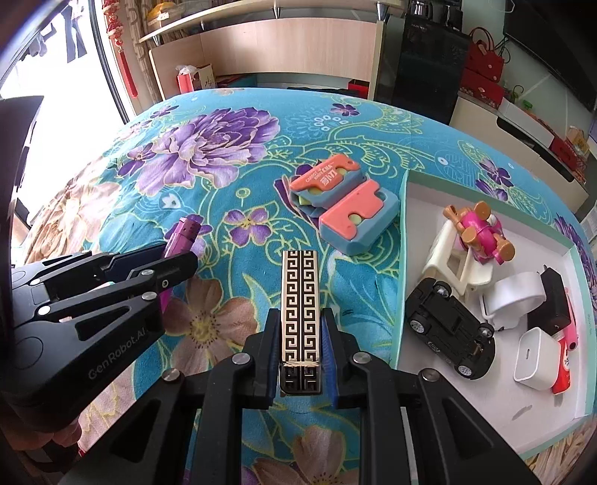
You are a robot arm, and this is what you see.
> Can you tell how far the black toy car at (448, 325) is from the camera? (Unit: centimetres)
The camera is 10.5 cm from the black toy car at (448, 325).
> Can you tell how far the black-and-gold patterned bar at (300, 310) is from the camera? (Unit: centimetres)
The camera is 11.3 cm from the black-and-gold patterned bar at (300, 310).
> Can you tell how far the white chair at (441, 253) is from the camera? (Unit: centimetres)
The camera is 12.5 cm from the white chair at (441, 253).
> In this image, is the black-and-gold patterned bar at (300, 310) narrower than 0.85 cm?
nope
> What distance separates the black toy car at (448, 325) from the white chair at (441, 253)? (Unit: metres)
Approximately 0.046 m.
